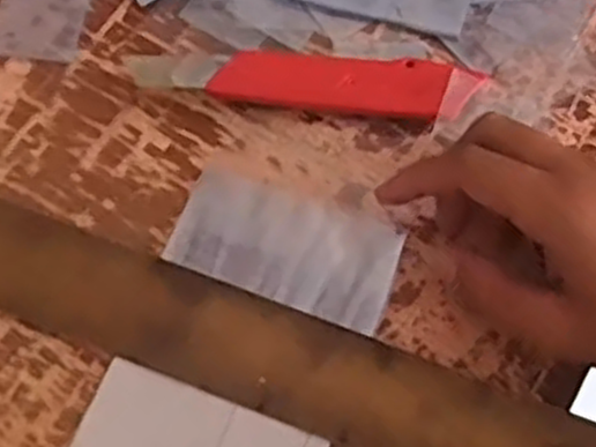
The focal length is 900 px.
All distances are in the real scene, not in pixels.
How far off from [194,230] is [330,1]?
136 millimetres

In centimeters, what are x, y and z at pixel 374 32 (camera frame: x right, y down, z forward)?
(4.1, -10.0, 46.9)

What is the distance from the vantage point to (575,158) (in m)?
0.37

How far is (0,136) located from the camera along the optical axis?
1.582 ft

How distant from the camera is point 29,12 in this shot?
1.642 ft

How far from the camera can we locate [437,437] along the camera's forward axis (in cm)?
39.6

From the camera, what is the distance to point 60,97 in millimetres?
484

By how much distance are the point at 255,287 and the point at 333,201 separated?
0.06m

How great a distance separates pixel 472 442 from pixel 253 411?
0.10 m

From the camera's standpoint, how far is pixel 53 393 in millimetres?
439

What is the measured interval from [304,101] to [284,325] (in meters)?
0.11

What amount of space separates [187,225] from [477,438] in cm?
16.9

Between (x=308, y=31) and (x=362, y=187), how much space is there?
0.09 metres

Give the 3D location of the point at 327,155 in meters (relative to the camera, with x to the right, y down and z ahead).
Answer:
(0.016, -0.034, 0.453)

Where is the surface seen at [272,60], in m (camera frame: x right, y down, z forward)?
(-0.012, -0.081, 0.453)

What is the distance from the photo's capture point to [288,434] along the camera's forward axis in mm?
409

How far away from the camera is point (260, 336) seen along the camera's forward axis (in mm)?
423

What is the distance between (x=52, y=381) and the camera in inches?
17.34
